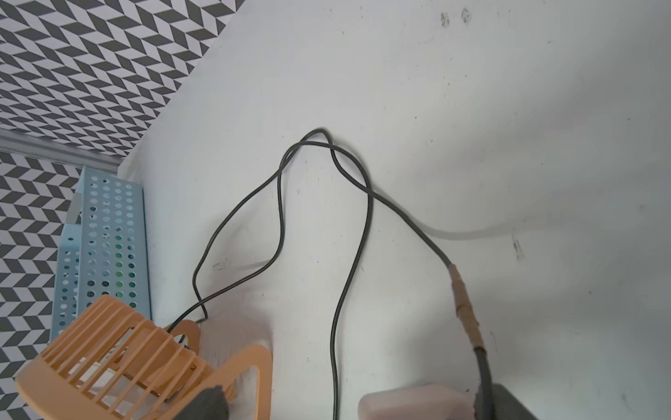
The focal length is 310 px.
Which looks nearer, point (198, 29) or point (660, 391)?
point (660, 391)

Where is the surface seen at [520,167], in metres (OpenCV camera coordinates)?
(0.081, -0.017, 0.139)

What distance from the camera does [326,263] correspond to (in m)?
0.206

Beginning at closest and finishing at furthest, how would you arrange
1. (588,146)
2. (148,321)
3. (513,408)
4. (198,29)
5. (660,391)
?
(513,408)
(660,391)
(588,146)
(148,321)
(198,29)

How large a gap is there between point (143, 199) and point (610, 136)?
1.792 ft

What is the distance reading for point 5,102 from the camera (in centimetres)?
48.1

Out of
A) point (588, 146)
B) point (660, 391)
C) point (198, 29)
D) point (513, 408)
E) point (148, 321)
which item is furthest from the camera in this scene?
point (198, 29)

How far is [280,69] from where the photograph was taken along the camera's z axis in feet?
0.908

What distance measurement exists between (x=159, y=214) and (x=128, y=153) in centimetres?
31.4

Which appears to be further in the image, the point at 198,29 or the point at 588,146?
the point at 198,29

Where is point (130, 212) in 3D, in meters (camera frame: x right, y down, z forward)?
(-0.311, 0.004, 0.457)

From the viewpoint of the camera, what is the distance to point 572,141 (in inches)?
5.07

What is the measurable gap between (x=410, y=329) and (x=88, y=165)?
0.742 m

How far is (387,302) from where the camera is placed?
0.172 m

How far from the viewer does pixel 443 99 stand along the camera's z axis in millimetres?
169

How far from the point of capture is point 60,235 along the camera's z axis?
58.8 centimetres

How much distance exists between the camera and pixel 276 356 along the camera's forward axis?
0.225m

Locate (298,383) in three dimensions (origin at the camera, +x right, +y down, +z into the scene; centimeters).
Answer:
(-2.5, 11.0, 20.6)

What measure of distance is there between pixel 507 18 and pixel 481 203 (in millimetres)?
84

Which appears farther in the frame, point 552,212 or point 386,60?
point 386,60

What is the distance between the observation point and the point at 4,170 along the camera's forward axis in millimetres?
548

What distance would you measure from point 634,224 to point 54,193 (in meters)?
0.821

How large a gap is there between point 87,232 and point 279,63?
34.8 centimetres
